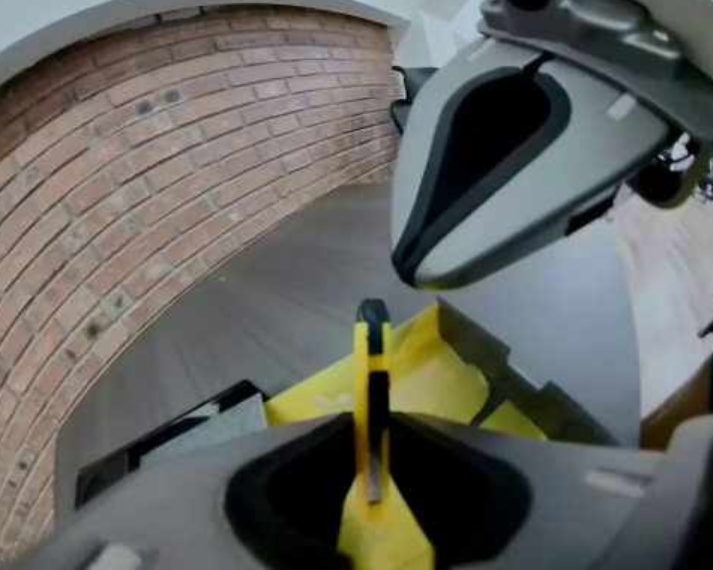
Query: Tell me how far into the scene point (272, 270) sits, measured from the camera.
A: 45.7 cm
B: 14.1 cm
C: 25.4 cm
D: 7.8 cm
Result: A
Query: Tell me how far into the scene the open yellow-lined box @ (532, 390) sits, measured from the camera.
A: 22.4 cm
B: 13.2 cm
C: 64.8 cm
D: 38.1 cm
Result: B
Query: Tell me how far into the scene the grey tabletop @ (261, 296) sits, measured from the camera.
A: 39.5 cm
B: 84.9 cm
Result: A
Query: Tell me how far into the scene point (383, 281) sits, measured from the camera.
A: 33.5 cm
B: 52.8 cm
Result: A
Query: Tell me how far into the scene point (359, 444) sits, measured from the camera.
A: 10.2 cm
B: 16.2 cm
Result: A
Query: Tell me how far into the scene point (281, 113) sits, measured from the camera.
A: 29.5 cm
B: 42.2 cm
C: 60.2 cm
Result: C
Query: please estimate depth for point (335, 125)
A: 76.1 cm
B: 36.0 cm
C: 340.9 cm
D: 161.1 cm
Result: A
